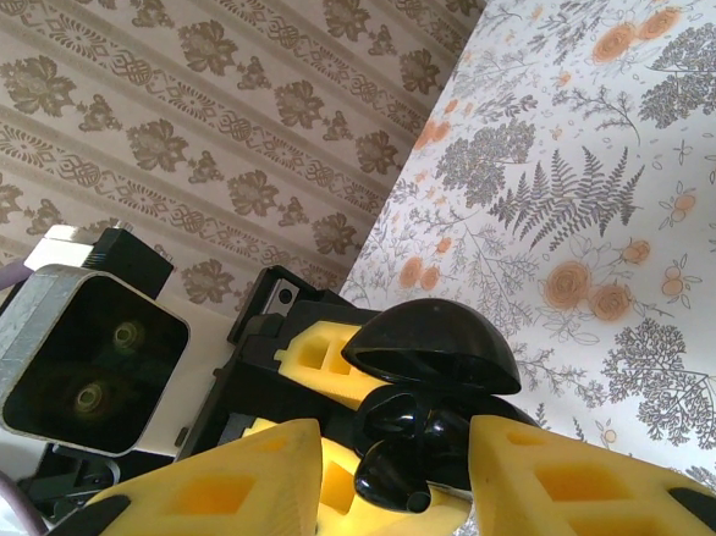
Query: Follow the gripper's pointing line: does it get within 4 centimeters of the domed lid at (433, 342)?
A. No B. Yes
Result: B
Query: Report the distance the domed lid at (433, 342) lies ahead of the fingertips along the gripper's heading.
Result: 1.3 centimeters.
